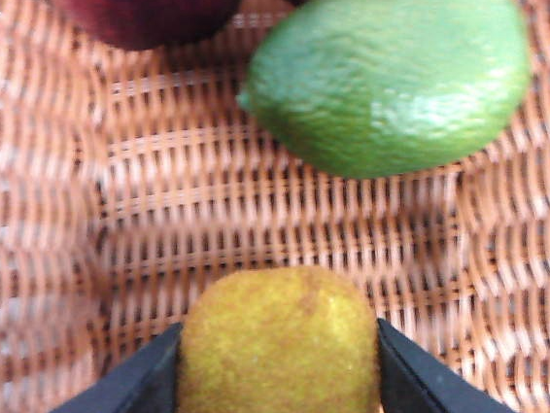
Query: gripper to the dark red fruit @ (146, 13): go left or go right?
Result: left
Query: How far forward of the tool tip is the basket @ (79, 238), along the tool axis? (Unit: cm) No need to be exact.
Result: around 3 cm
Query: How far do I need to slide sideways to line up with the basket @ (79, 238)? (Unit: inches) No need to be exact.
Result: 3 in left
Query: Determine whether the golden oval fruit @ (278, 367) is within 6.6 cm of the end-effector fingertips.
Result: yes
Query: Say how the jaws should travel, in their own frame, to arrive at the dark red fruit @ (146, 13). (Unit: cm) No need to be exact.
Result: 4 cm left, 8 cm up, 4 cm forward
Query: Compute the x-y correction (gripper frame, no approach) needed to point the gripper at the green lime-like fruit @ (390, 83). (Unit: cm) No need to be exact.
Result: 3 cm right, 7 cm up
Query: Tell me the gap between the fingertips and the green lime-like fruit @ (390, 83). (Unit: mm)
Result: around 73 mm
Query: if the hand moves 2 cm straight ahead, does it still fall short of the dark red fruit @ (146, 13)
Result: yes
